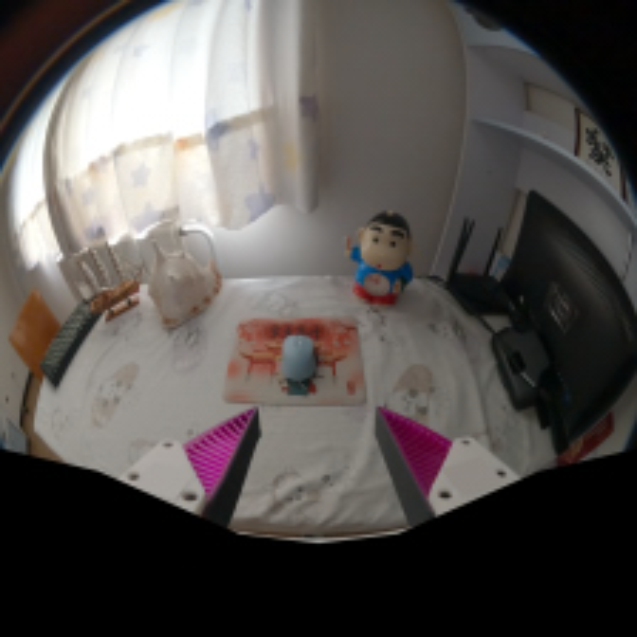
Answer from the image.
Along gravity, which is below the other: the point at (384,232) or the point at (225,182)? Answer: The point at (384,232).
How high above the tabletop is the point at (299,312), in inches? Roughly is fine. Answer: 0 inches.
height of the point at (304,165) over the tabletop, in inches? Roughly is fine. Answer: 11 inches.
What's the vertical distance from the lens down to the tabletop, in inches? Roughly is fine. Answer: 16 inches.
